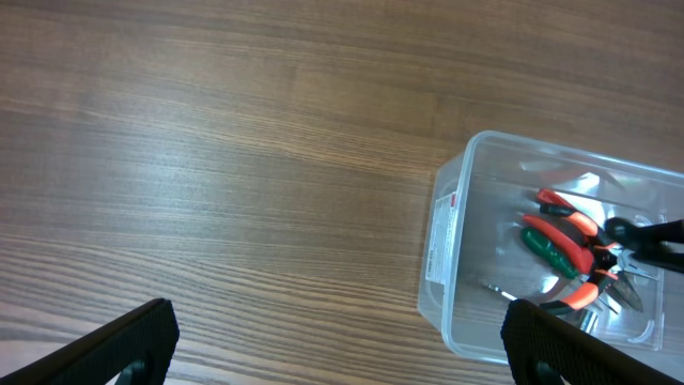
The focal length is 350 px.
### Could you estimate how far the container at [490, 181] is from the fingertips of the gripper? Give it in mm. A rough figure will do.
339 millimetres.

### How far do I need to slide sideways to line up with the green screwdriver? Give it in mm. A rough figure will do.
Right: 209 millimetres.

### How far must the end effector move forward until its tips are level with the green screwdriver? Give it in mm. A rough figure will do.
242 millimetres.

